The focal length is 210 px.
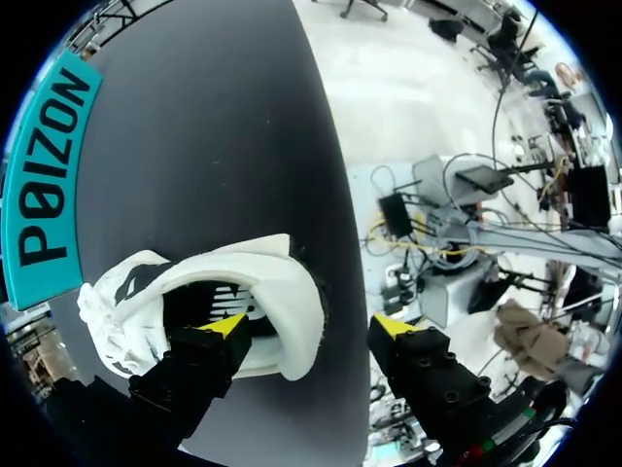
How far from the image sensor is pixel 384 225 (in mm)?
869

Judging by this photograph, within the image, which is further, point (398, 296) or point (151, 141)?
point (398, 296)

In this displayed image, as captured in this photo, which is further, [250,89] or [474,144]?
[474,144]

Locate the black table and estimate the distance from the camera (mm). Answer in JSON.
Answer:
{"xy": [224, 118], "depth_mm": 173}

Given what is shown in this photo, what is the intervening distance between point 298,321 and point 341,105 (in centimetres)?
114.7

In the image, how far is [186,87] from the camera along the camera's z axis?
162 mm

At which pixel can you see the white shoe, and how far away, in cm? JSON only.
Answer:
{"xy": [282, 293], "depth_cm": 9.4}

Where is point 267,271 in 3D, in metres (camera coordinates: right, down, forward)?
(-0.021, 0.016, 0.096)

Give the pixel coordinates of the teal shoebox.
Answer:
(49, 176)

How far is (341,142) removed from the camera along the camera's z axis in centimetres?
94.6

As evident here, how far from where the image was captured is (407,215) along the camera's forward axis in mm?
868

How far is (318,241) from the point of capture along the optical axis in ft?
0.630

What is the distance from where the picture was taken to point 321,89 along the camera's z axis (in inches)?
7.25

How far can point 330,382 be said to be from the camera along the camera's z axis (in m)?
0.205

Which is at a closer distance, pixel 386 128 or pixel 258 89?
pixel 258 89

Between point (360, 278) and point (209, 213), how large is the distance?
162 mm

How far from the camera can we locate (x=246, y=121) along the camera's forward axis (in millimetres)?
176

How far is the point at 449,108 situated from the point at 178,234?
171.6 centimetres

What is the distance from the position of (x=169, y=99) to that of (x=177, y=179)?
4.52 inches

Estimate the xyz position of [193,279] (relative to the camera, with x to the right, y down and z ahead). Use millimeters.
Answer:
(-68, 24, 103)
